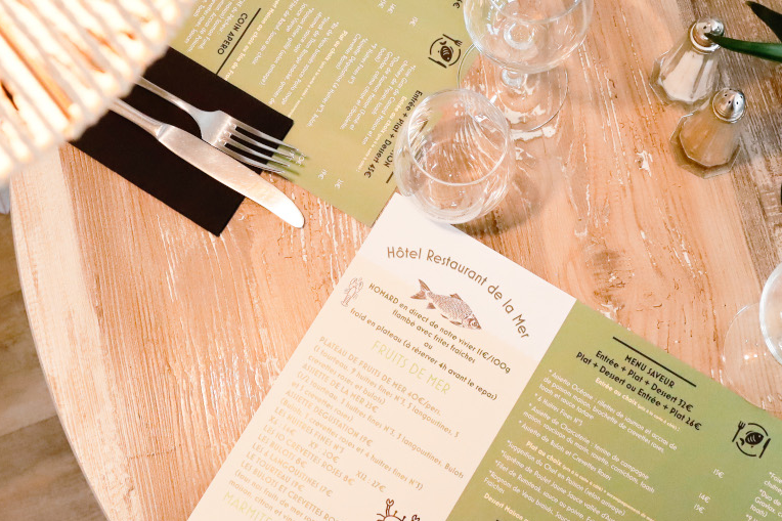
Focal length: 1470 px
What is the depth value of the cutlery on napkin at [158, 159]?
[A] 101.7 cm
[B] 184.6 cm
A
